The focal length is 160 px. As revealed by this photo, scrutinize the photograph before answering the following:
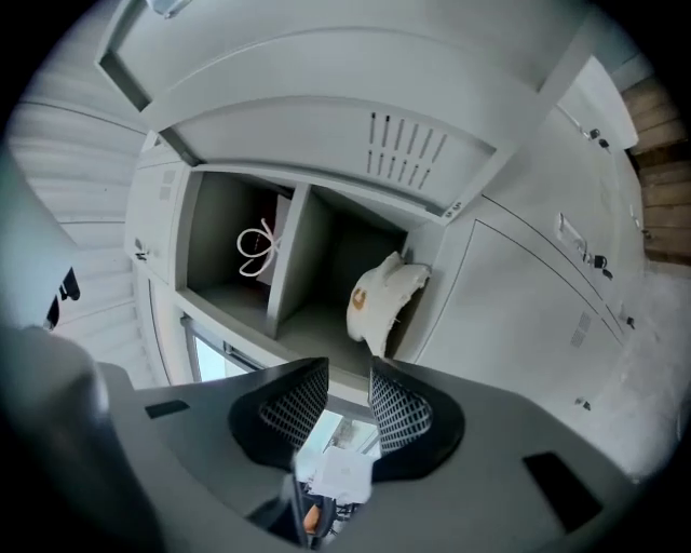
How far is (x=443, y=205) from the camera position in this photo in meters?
0.151

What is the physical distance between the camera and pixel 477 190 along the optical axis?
0.321ft

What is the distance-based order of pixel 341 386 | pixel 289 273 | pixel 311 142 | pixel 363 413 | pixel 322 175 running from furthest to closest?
pixel 363 413
pixel 289 273
pixel 341 386
pixel 322 175
pixel 311 142

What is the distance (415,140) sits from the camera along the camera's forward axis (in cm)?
9.8

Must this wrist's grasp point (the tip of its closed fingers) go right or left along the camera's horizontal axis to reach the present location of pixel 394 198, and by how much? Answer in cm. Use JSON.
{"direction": "right", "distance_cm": 5.5}

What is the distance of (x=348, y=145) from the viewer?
4.87 inches

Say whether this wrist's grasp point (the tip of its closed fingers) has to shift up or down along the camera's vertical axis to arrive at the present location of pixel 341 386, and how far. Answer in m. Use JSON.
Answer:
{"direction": "down", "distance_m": 0.099}

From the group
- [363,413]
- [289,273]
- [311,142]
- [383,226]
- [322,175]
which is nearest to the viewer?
[311,142]

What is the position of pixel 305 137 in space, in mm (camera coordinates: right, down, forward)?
(-40, -133, 125)

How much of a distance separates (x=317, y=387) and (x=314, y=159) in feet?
0.675

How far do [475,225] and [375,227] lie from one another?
34.0 cm

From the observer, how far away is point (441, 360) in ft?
0.574

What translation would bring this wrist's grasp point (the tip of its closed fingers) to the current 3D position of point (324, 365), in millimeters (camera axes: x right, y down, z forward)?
(-8, 6, -6)

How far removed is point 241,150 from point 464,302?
0.328 meters

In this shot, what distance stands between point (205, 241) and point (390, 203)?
37.2 cm

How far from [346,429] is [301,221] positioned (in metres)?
1.694

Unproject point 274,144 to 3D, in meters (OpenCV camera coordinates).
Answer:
(-0.078, -0.145, 0.139)

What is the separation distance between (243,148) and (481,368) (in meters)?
0.420

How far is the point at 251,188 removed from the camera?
0.358 m

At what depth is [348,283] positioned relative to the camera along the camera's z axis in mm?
551

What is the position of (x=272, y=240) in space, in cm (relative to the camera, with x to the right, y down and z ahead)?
(-12.2, -6.1, 25.1)

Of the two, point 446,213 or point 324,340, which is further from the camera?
point 324,340

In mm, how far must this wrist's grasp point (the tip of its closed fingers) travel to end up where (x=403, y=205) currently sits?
150

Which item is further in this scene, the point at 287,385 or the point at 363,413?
the point at 363,413

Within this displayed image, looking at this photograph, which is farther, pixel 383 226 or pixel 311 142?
pixel 383 226

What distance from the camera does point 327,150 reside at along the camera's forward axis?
0.135 m

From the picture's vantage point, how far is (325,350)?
26.4cm
